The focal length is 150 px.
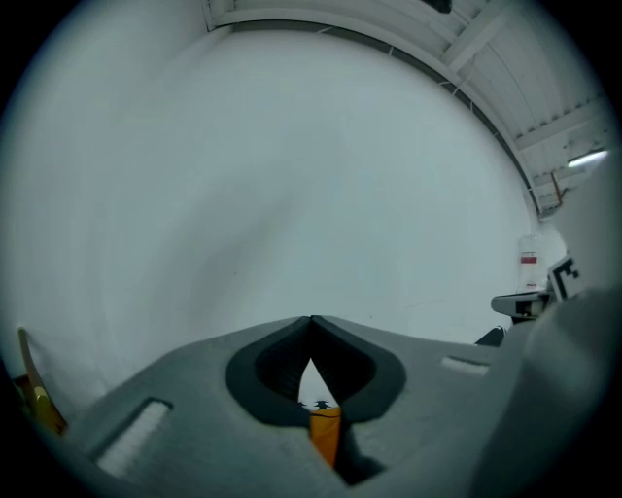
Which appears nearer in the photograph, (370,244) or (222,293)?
(222,293)

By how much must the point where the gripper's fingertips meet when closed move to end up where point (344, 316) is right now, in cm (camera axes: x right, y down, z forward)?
(7.9, 12.7, 23.8)

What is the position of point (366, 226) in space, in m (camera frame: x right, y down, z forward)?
(0.150, -0.053, 0.374)

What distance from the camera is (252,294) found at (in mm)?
318

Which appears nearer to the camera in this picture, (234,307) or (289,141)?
(234,307)

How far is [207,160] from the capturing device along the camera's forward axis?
0.318 metres

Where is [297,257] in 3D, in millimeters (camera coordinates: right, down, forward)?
(-30, 26, 341)

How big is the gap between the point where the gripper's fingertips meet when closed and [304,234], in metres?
0.251

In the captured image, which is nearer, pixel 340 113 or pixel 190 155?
pixel 190 155

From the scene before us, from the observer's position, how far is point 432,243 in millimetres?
408

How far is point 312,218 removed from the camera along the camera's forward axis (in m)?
0.352

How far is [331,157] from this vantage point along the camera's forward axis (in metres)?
0.374

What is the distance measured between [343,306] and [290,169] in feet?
1.233

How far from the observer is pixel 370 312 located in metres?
0.359

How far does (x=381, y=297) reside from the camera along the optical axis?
36.7 cm

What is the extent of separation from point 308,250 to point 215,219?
238mm

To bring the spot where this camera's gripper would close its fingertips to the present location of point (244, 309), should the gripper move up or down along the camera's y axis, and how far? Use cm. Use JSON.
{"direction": "down", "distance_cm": 9.6}

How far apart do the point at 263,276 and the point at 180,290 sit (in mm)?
223

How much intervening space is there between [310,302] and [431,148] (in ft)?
2.513

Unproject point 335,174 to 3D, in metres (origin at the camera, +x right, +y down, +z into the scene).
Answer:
(0.068, -0.193, 0.371)

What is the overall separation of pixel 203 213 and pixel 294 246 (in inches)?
9.51

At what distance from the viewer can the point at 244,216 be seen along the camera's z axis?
1.070 feet

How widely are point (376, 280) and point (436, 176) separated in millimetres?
492

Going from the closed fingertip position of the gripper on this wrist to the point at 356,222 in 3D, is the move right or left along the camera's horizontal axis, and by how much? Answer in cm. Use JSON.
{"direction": "right", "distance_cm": 11.1}

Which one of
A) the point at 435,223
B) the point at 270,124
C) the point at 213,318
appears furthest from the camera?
the point at 435,223

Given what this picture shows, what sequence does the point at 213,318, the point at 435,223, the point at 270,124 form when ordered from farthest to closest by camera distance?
1. the point at 435,223
2. the point at 270,124
3. the point at 213,318

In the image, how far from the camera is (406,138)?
17.05 inches
